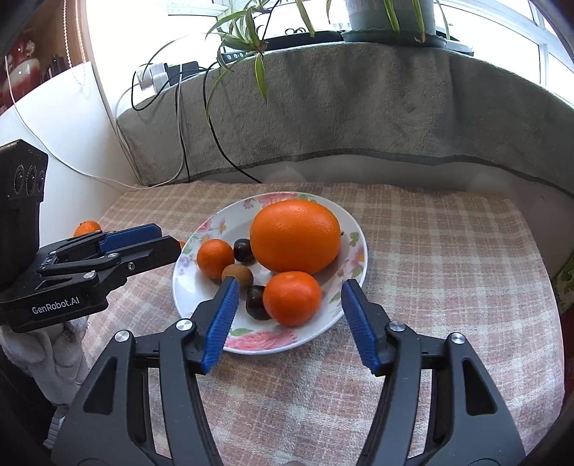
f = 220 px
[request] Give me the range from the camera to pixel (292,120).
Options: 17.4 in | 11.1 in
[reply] 11.1 in
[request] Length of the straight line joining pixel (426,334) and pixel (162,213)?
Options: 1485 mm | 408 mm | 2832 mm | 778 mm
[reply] 408 mm
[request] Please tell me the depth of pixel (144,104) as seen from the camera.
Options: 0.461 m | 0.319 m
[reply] 0.319 m
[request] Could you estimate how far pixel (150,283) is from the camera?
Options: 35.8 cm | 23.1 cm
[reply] 23.1 cm
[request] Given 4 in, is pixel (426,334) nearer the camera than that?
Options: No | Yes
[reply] No
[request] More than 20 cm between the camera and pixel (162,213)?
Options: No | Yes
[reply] Yes
